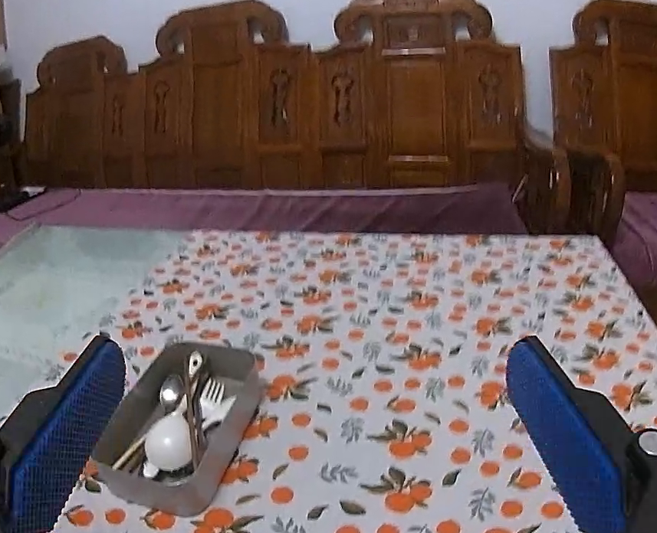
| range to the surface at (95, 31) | 5.4 feet |
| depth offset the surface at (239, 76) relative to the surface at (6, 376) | 3.2 feet |
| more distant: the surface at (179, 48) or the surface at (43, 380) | the surface at (179, 48) |
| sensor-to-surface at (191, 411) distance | 1.6 feet |
